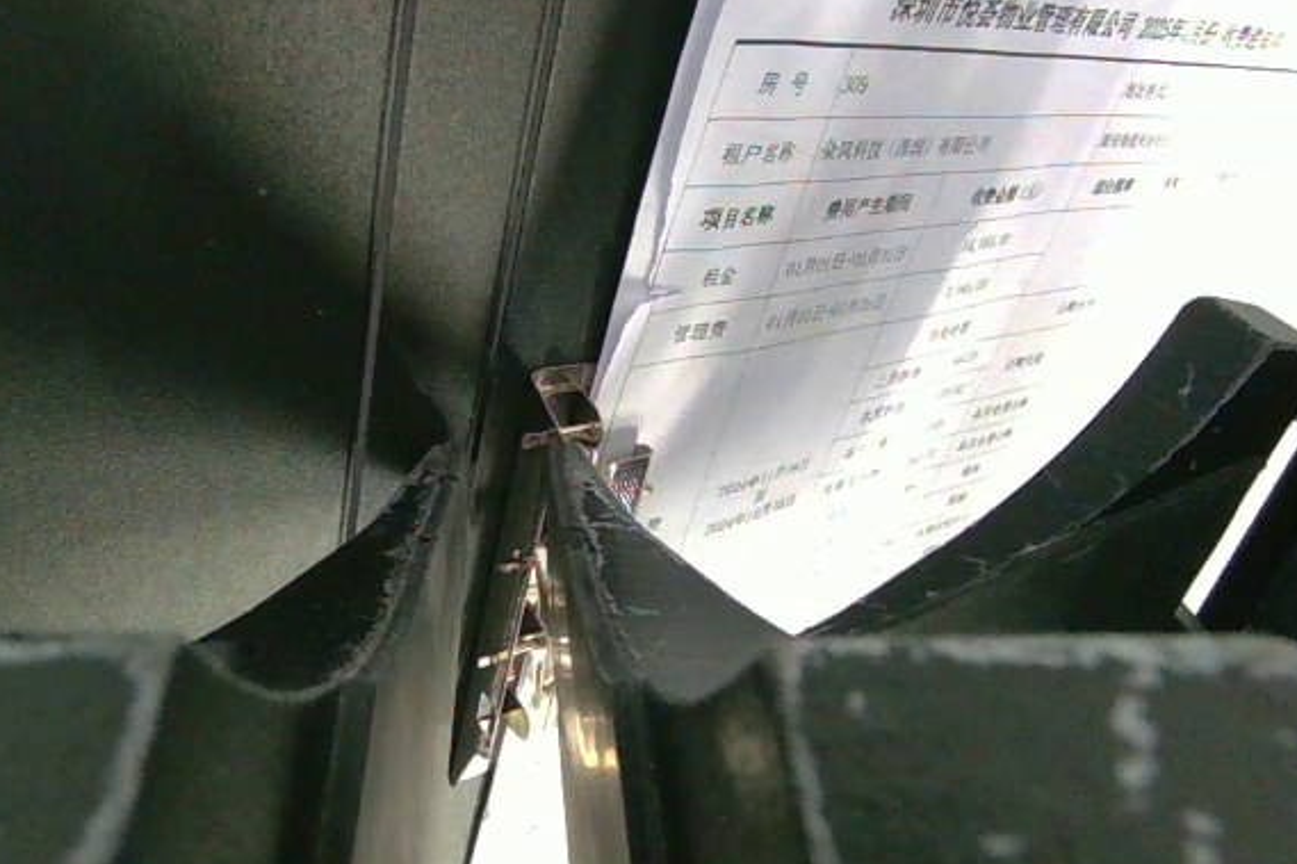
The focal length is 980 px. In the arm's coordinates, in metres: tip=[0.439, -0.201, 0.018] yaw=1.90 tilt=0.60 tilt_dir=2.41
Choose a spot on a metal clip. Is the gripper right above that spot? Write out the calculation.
Metal clip: pixel (564, 393)
Spot straight below the gripper: (482, 449)
Gap right in the picture ≈ 0.014 m
Gap up in the picture ≈ 0.007 m
Picture right, in the arm's axes = (cos(yaw), sin(yaw)) = (cos(1.90), sin(1.90)) = (-0.323, 0.946)
Picture up, in the arm's axes = (-sin(yaw), cos(yaw)) = (-0.946, -0.323)
Move = gap right × picture right + gap up × picture up = 0.014 × (-0.323, 0.946) + 0.007 × (-0.946, -0.323) = (-0.011, 0.011) m
New position = tip + move = (0.439, -0.201) + (-0.011, 0.011) = (0.428, -0.190) m
Length of the move = √((-0.011)² + 0.011²) = 0.016 m
Lined up (within 0.02 m)? 0.016 < 0.02, so yes
